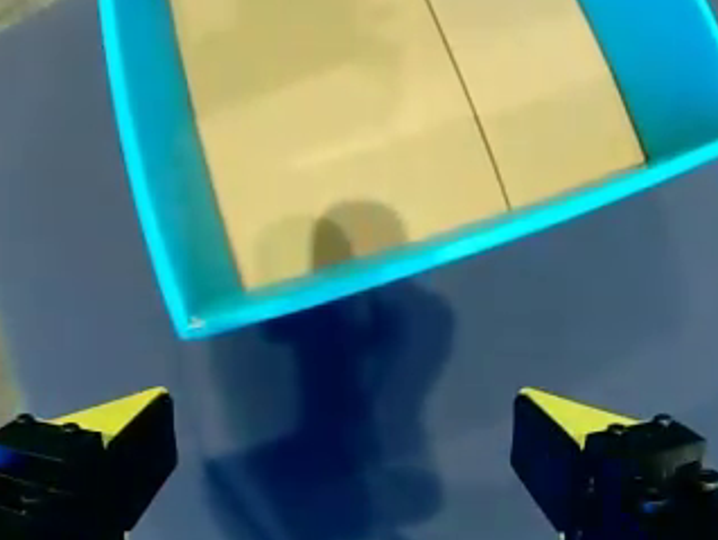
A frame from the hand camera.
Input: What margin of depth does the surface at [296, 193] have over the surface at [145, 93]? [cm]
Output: 11 cm.
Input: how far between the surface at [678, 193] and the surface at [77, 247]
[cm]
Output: 53 cm.
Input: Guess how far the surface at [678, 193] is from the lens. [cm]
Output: 37 cm.
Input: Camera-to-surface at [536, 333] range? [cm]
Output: 36 cm.
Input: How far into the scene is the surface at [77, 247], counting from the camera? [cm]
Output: 35 cm.
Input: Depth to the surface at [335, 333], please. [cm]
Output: 36 cm.
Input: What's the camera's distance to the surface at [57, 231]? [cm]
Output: 34 cm.
